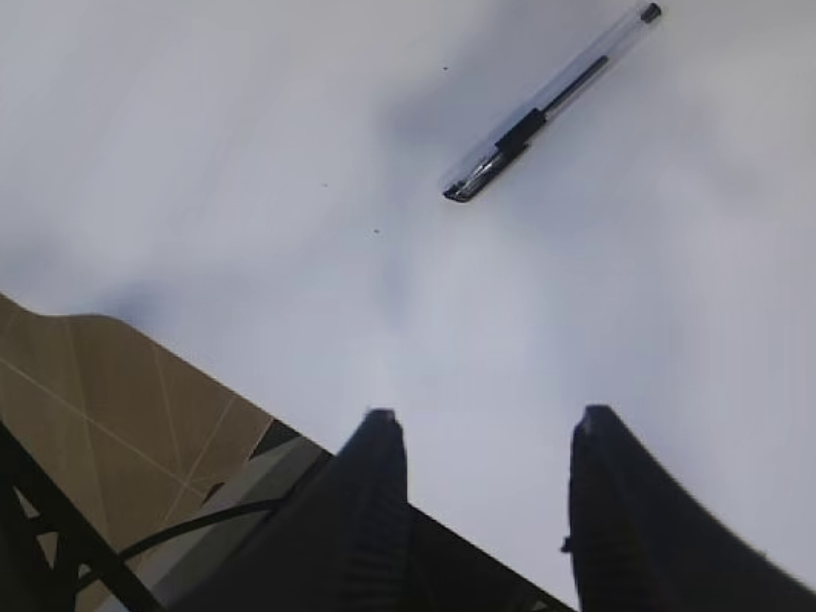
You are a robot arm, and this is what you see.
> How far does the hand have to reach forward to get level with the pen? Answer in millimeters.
roughly 316 millimetres
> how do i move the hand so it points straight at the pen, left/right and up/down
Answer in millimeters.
60 millimetres to the right, 2 millimetres up
